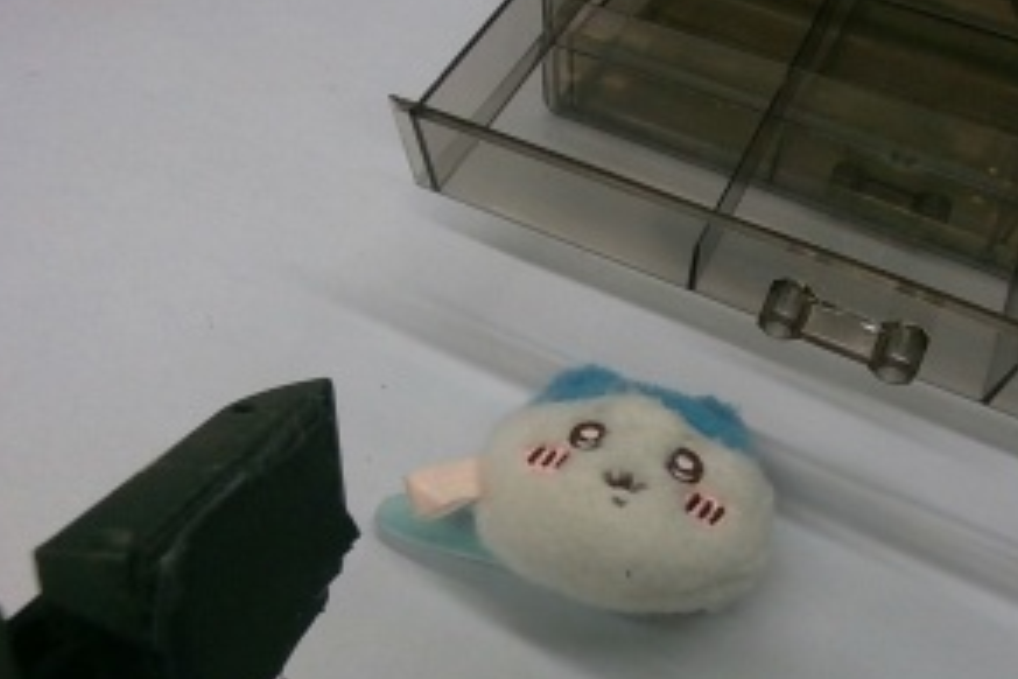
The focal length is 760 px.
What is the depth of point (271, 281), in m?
0.221
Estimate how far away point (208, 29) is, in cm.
28.7
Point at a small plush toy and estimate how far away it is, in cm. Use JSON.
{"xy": [620, 498], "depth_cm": 15.1}
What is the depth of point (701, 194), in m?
0.247
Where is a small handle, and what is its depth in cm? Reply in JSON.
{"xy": [844, 327], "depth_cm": 16.2}
